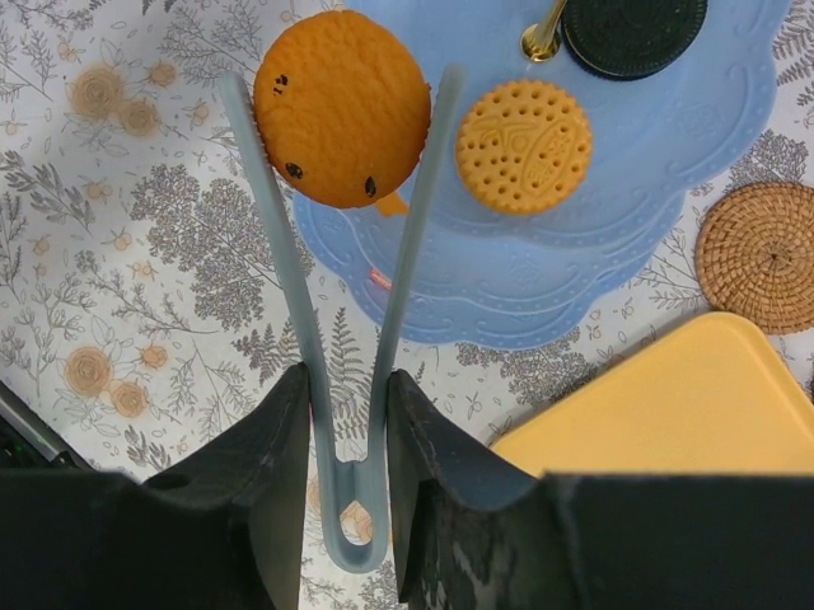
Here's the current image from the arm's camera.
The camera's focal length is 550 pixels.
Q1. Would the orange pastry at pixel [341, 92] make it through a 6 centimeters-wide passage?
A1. yes

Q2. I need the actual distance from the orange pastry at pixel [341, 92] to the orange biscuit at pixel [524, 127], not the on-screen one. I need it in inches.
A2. The distance is about 3.9 inches.

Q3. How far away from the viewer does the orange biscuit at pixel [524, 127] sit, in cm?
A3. It's 19.4 centimeters away.

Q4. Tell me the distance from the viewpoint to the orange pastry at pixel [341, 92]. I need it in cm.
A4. It's 12.0 centimeters away.

